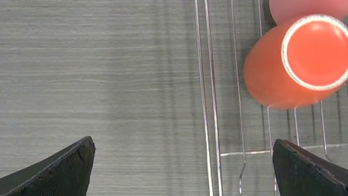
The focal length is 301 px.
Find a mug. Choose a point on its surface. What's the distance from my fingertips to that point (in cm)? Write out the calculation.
Where the fingertips would meet: at (186, 146), depth ≈ 14.9 cm
Mug: at (303, 61), depth ≈ 22.1 cm
Ahead = object depth - fingertip depth = 22.1 - 14.9 = 7.2 cm
Right of the fingertips ≈ 8.5 cm
Down from the fingertips ≈ -5.3 cm
Straight-line distance = sqrt(ahead^2 + right^2 + down^2) = sqrt(7.2^2 + 8.5^2 + (-5.3)^2) = 12.3 cm
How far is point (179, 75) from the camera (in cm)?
35.2
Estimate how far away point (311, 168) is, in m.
0.107
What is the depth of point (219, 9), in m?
0.351
